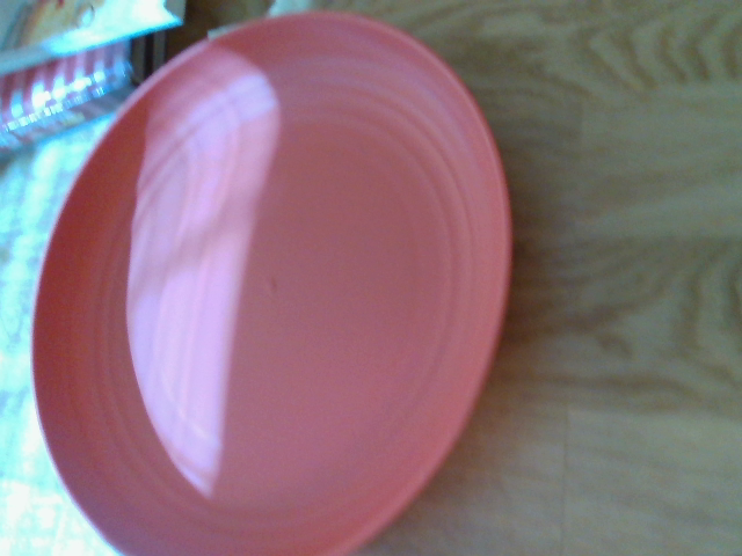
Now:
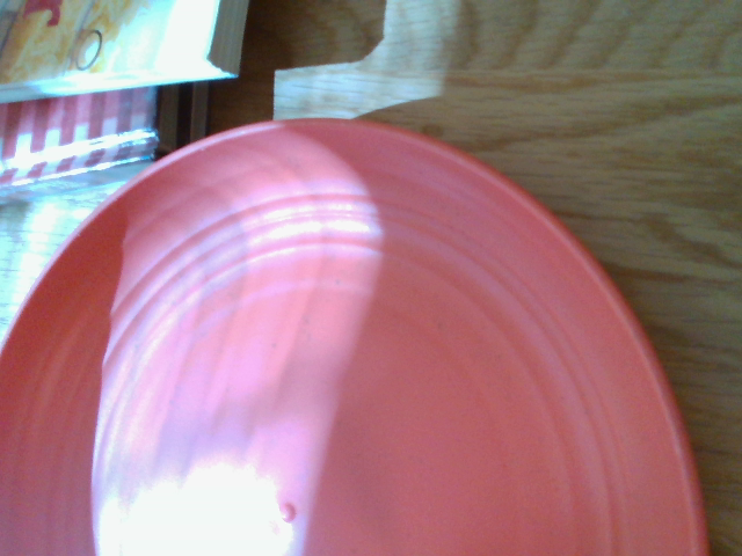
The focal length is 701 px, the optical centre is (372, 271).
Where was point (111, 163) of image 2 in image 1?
[103, 92]
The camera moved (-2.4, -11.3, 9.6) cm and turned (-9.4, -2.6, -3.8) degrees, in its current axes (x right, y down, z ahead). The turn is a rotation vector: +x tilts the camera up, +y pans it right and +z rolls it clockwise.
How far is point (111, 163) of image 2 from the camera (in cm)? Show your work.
In image 1: (103, 92)
Lens distortion: small
Without the rotation = (103, 92) rotated by (9.4, 2.6, 3.8) degrees = (141, -51)
Shift in y = -51 - 163 = -214 px
Pixels from centre = -51 - 271 = -322 px
Depth = (focal length * move down - pixels from centre * move ahead) / shift = (701 * (-11.3) - (-322) * 9.6) / (-214) = (-7921.3 - (-3091.2)) / (-214) = -4830.1 / (-214) = 22.6 cm
